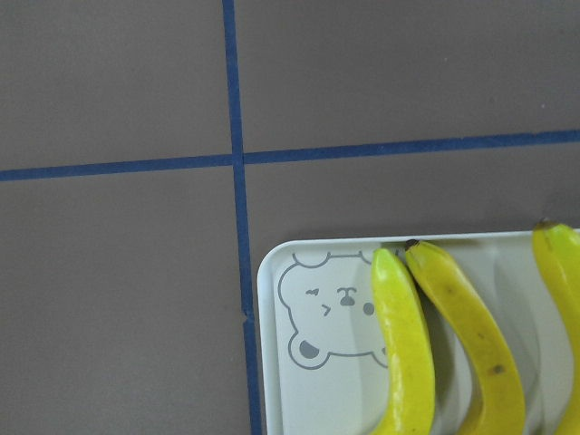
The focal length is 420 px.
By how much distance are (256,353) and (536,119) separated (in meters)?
0.295

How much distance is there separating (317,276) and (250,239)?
0.065 m

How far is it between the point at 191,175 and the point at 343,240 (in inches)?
5.61

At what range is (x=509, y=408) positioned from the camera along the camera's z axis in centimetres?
30.2

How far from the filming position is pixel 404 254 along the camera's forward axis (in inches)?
13.31

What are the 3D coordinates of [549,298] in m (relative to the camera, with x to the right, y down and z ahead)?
(0.202, 0.061, 0.328)

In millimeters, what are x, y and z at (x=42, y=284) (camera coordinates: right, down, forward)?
(-230, 59, 389)

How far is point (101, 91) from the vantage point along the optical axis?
0.374 meters

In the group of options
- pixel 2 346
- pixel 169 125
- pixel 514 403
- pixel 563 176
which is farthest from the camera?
pixel 2 346

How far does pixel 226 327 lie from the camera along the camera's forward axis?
1.198ft

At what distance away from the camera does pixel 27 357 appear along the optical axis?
0.393 m

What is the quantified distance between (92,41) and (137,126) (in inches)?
3.43

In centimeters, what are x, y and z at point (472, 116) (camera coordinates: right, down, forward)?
(14.3, -8.1, 33.2)

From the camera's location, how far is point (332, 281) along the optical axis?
35.0 cm

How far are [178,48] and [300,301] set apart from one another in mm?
240

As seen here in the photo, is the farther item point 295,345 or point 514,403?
point 295,345

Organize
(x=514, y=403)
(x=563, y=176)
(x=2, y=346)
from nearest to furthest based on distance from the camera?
1. (x=514, y=403)
2. (x=563, y=176)
3. (x=2, y=346)

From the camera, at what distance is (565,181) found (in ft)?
1.063

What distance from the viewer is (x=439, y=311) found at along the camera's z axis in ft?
1.015

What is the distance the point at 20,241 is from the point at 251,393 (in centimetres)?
25.5

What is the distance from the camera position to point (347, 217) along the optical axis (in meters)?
0.348

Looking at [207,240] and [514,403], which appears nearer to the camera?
[514,403]

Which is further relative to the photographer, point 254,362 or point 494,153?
point 254,362
